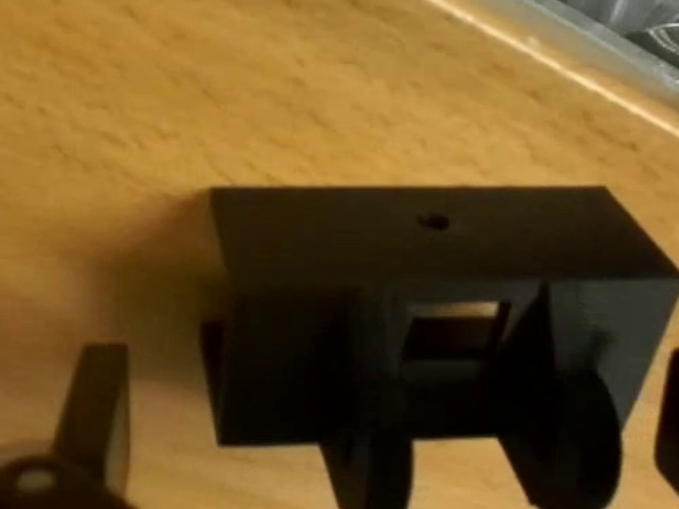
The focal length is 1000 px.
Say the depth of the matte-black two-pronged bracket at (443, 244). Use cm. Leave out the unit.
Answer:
16.9
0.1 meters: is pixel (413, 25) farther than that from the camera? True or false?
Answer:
True.
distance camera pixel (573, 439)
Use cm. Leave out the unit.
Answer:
15.9
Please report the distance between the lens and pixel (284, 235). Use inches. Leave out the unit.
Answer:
6.5
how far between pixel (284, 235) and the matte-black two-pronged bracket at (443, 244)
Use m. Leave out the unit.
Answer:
0.026
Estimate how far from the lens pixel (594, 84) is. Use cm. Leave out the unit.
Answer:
18.3
